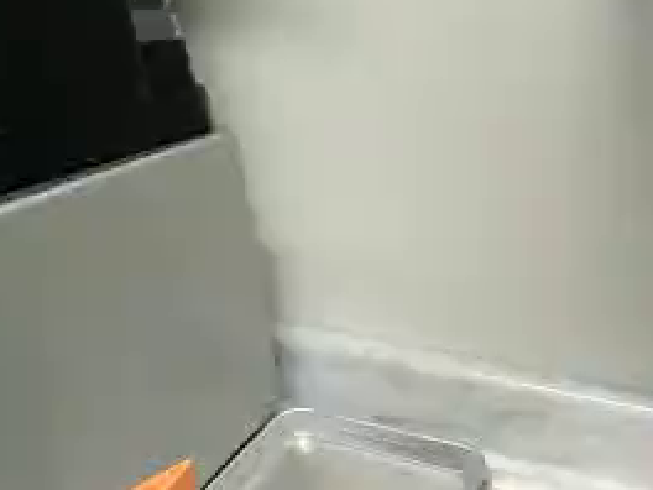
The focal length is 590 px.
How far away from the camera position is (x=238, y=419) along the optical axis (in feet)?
1.928

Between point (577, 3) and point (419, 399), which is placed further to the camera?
point (419, 399)

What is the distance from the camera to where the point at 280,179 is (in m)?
0.630

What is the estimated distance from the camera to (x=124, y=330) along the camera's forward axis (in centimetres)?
45.5

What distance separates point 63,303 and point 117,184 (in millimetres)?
88

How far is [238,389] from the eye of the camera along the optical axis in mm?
583

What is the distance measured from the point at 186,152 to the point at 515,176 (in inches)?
10.54

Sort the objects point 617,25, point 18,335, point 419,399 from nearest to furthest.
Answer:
1. point 18,335
2. point 617,25
3. point 419,399

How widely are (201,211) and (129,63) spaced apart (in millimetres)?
116

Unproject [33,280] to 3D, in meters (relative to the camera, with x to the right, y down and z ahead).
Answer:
(-0.172, 0.025, 0.389)

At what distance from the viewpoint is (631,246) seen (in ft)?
1.558

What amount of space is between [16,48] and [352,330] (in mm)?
382

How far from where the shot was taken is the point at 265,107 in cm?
60.9

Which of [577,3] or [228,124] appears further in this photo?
[228,124]

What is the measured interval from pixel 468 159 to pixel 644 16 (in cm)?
17.0

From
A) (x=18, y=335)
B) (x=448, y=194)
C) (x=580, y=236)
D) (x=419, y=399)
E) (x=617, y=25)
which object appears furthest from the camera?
(x=419, y=399)

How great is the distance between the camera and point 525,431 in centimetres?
55.1

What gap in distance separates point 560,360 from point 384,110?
28.6 cm

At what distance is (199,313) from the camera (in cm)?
52.4

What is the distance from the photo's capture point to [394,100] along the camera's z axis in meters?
0.541

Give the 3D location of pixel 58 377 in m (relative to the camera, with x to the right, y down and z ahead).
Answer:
(-0.171, 0.088, 0.407)

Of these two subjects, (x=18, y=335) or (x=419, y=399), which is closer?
(x=18, y=335)

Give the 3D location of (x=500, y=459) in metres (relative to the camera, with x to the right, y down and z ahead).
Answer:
(0.178, 0.219, 0.565)
